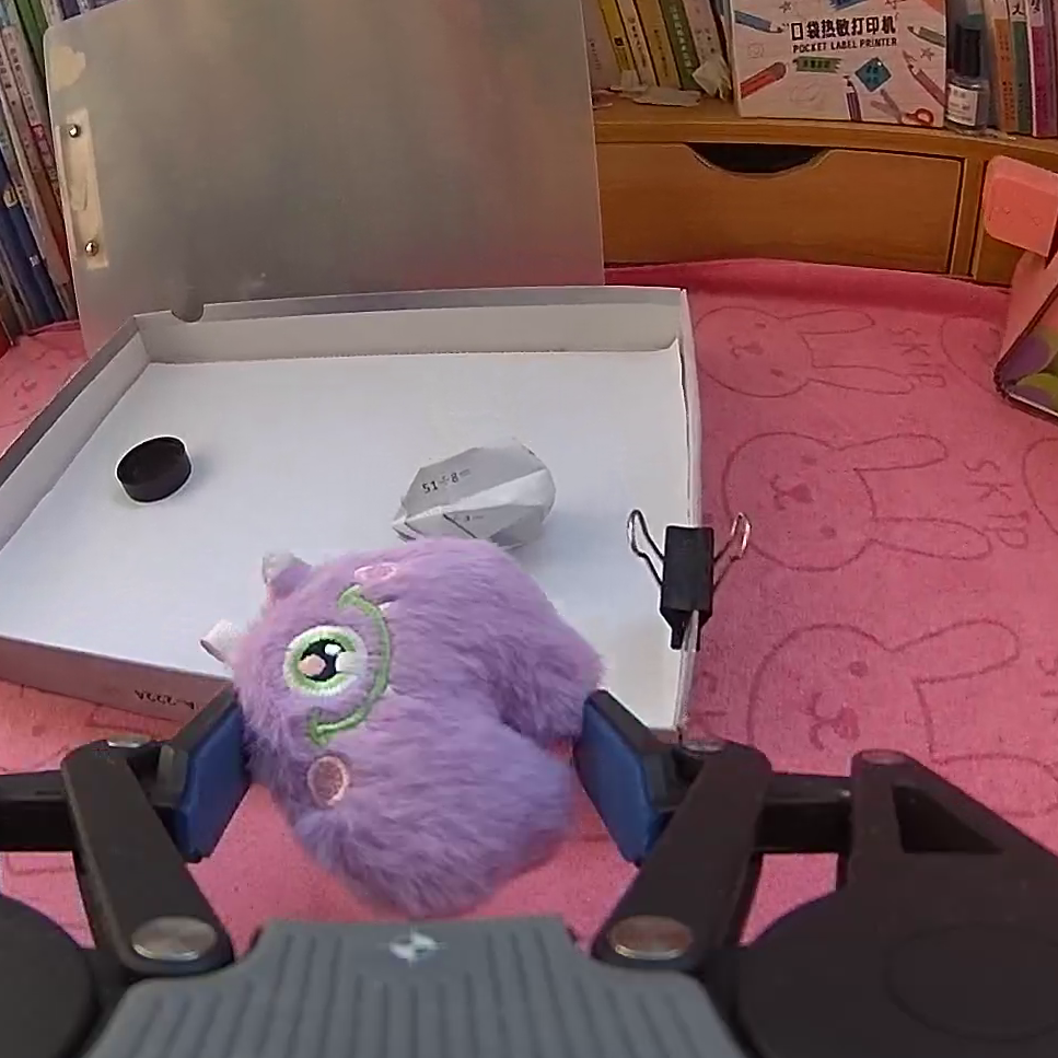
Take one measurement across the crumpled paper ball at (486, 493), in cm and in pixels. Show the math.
True size ≈ 4.9 cm
Opposite edges: (409, 487), (554, 499)
Size in pixels = √((554 − 409)² + (499 − 487)²) = 145 px
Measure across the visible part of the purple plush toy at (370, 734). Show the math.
True size ≈ 5.2 cm
Opposite edges: (249, 748), (582, 712)
Size in pixels = √((582 − 249)² + (748 − 712)²) = 335 px
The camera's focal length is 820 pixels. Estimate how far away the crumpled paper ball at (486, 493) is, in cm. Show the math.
Distance = focal length × true size / size in pixels = 820 × 4.9 / 145 = 27.7 cm
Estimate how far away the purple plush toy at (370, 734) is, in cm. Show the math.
Distance = focal length × true size / size in pixels = 820 × 5.2 / 335 = 12.7 cm
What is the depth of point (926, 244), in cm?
36.4
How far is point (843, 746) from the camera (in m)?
0.212
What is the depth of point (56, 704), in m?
0.276
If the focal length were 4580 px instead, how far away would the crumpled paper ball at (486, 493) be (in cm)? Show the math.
Distance = focal length × true size / size in pixels = 4580 × 4.9 / 145 = 154.8 cm
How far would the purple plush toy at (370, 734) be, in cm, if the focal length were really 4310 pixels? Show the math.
Distance = focal length × true size / size in pixels = 4310 × 5.2 / 335 = 66.9 cm
